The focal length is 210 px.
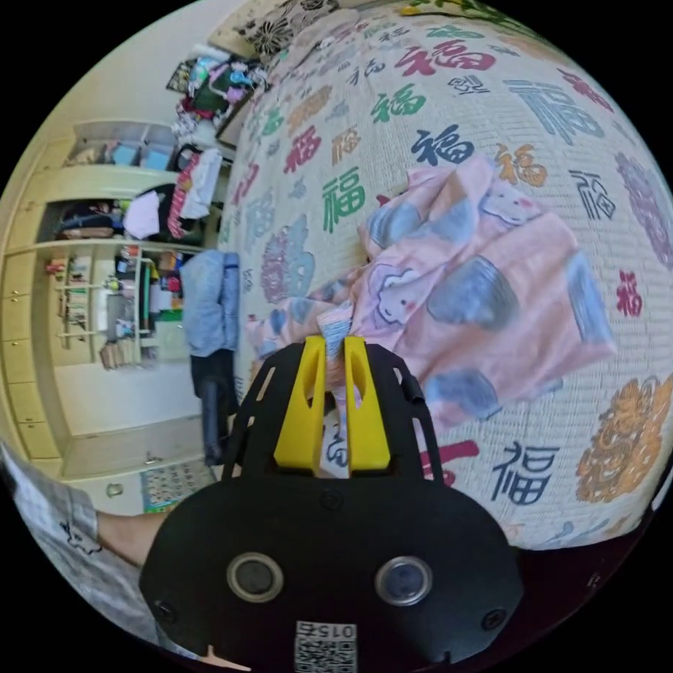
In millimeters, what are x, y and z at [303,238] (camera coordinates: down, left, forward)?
(-164, 55, 323)

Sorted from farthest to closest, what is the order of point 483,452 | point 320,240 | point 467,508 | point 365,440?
point 320,240 → point 483,452 → point 365,440 → point 467,508

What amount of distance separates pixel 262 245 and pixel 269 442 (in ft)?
1.47

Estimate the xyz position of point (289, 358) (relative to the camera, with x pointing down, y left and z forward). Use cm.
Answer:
(1.1, 2.3, 10.0)

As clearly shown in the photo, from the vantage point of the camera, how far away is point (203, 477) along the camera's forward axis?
120.6 cm

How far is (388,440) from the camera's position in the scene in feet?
0.21

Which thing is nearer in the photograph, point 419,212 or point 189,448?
point 419,212

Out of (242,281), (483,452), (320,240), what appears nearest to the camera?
(483,452)

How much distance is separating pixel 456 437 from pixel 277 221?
1.525ft

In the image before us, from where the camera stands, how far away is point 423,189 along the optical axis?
15.8 cm

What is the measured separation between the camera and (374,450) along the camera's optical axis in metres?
0.06

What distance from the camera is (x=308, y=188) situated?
0.31 metres

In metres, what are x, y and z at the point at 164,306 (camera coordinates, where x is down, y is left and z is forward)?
(-0.305, 1.681, 1.598)

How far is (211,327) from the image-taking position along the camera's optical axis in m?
0.45

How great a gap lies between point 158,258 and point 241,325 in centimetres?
182.3

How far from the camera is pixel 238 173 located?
0.54 m

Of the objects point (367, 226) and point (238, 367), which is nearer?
point (367, 226)

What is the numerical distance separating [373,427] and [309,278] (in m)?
0.28

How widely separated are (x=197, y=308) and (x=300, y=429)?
503 millimetres

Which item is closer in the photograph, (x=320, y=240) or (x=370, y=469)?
(x=370, y=469)

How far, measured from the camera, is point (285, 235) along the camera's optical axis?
35.8cm

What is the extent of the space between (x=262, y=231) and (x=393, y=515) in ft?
1.65

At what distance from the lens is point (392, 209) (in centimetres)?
17.4
